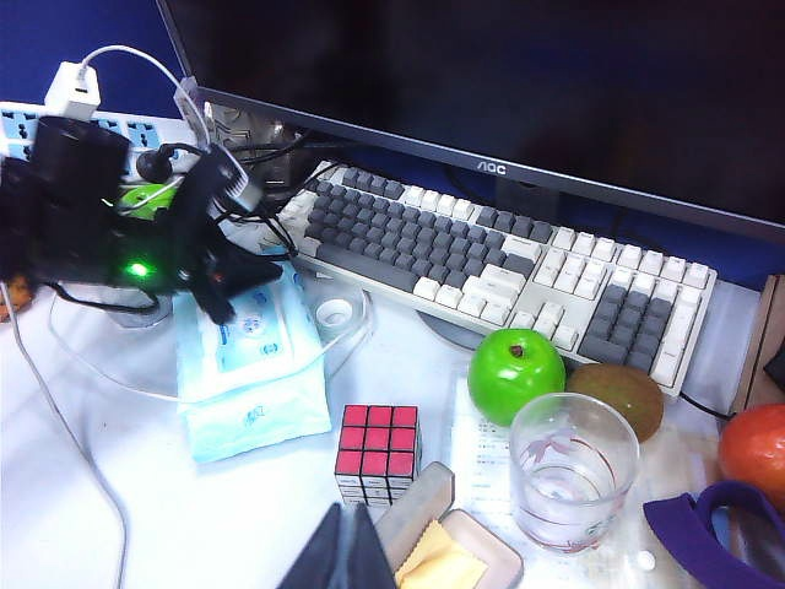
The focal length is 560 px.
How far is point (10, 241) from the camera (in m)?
0.37
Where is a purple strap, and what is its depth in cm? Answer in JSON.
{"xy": [680, 520], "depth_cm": 35.3}
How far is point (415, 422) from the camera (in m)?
0.42
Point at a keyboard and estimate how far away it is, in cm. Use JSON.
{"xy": [483, 269], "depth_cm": 54.3}
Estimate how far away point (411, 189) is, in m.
0.61
